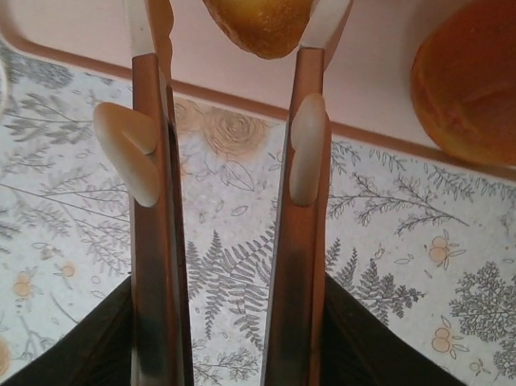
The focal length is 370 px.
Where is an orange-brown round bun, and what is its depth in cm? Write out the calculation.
Position in the image: (467, 67)
Edge pixels: (466, 7), (466, 160)
Size in the image = 160 - 7 = 153 px
Physical size ≈ 8.1 cm
Distance = focal length * physical size / size in the image = 370 * 8.1 / 153 = 19.6 cm
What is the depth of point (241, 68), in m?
0.24
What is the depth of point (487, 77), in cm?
17.6
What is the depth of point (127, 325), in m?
0.08
